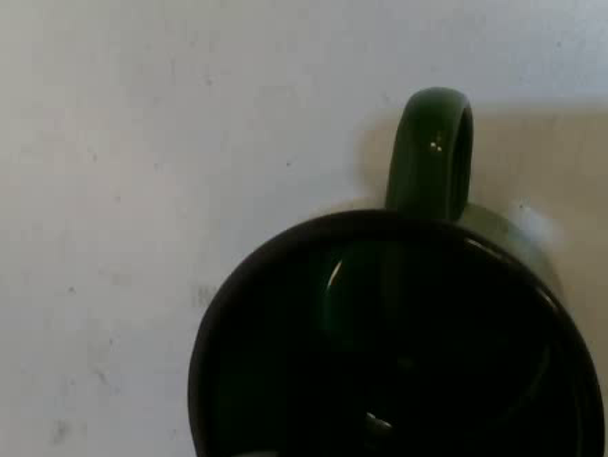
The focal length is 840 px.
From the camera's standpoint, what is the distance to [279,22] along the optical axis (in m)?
0.248

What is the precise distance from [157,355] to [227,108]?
8.5 centimetres

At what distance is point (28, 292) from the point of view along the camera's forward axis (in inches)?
11.37

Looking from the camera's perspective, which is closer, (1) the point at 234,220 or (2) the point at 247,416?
(2) the point at 247,416

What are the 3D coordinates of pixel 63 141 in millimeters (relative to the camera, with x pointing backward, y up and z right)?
(-275, 27, -76)

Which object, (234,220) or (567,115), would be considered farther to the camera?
(234,220)

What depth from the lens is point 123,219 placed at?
27.4 cm

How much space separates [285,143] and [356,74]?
0.097ft

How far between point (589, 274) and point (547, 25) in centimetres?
7.0

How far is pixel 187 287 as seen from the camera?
0.272m

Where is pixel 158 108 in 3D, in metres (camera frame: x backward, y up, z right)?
(-0.264, 0.037, -0.045)

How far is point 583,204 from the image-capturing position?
23.2cm

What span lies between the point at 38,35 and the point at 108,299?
8.6 centimetres

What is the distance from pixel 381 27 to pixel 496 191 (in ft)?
0.188

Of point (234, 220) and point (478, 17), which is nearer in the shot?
point (478, 17)

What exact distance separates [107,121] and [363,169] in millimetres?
83

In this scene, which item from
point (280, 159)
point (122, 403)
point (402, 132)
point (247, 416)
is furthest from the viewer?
point (122, 403)

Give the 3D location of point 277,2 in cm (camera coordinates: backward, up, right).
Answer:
(-24.7, 6.6, -0.7)

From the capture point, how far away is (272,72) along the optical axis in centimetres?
25.1

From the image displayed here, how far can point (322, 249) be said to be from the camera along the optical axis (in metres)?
0.179

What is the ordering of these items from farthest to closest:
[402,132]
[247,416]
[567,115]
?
[567,115] > [247,416] > [402,132]

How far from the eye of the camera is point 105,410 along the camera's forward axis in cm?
28.8

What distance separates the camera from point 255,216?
10.25 inches
